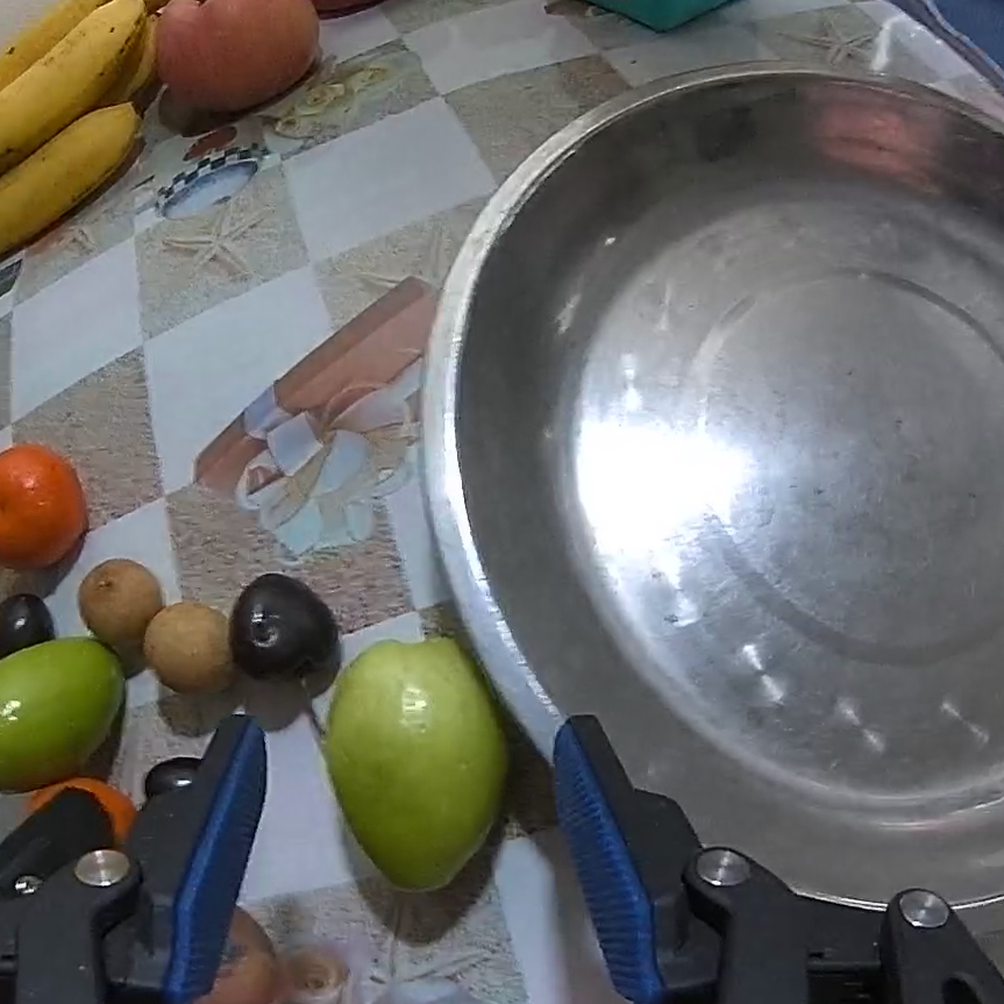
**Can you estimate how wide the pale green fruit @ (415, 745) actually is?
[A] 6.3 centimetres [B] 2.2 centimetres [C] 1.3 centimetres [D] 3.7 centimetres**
[D]

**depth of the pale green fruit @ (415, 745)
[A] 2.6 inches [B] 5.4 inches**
[B]

